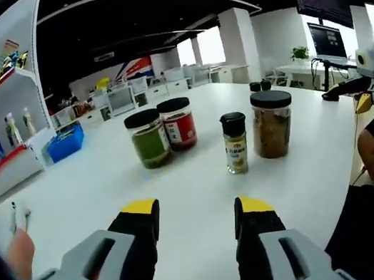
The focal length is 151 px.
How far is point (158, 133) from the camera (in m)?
0.320
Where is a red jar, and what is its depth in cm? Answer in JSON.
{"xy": [178, 123], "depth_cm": 35.5}
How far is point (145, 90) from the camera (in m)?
2.327
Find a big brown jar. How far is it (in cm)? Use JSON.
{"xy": [270, 125], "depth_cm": 25.4}
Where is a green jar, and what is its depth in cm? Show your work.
Pixel: (148, 138)
Edges: (134, 145), (165, 131)
Apparent size = sqrt((165 - 134)**2 + (145 - 131)**2) = 34 px
Actual size ~ 7.6 cm
Depth = focal length * actual size / apparent size = 151 * 7.6 / 34 = 33.8 cm
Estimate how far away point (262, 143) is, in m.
0.279
